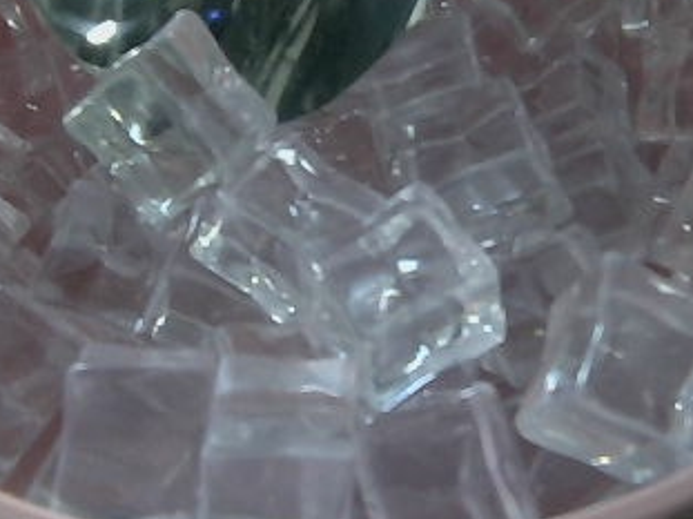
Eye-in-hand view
Operator: What's the z-distance of the spot at pixel (649, 190) from the camera?
A) 19.6 centimetres B) 33.1 centimetres
Robot: A) 19.6 centimetres
Operator: What's the z-distance of the spot at pixel (27, 119) from the camera?
A) 21.6 centimetres B) 41.5 centimetres C) 79.8 centimetres
Robot: A) 21.6 centimetres
Operator: What's the z-distance of the spot at pixel (248, 150) from the camera?
A) 4.2 centimetres B) 19.8 centimetres C) 42.9 centimetres D) 9.2 centimetres
Robot: B) 19.8 centimetres
Operator: What's the z-distance of the spot at pixel (168, 355) from the camera?
A) 17.1 centimetres B) 12.0 centimetres C) 34.4 centimetres D) 24.2 centimetres
Robot: A) 17.1 centimetres
Operator: What's the z-distance of the spot at pixel (148, 237) from the camera?
A) 20.1 centimetres B) 6.8 centimetres C) 11.7 centimetres D) 34.4 centimetres
Robot: A) 20.1 centimetres
Operator: What's the z-distance of the spot at pixel (342, 480) from the camera?
A) 10.7 centimetres B) 15.6 centimetres C) 22.6 centimetres
Robot: B) 15.6 centimetres
Operator: For this image, determine the depth of the spot at pixel (654, 328).
A) 8.7 centimetres B) 16.9 centimetres C) 2.3 centimetres D) 4.5 centimetres
Robot: B) 16.9 centimetres
